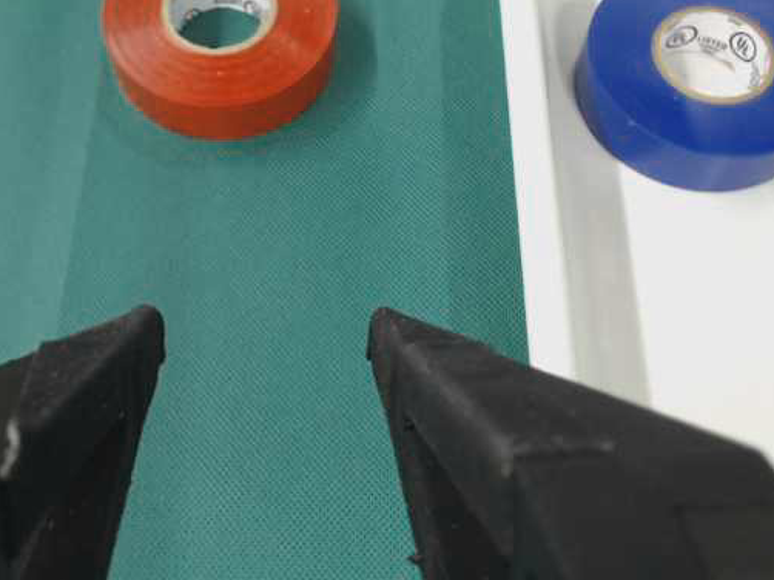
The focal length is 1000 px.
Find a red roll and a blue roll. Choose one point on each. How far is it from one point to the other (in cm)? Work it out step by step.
Red roll: at (245, 90), depth ≈ 30.1 cm
Blue roll: at (680, 74), depth ≈ 32.1 cm
Offset across the image ≈ 13.9 cm
Depth offset = 32.1 − 30.1 = 2.0 cm
Straight-line distance = √(offset across the image² + depth offset²) = √(13.9² + 2.0²) = 14.0 cm
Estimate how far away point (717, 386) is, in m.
0.279
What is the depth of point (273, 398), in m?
0.281
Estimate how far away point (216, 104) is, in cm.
30.0
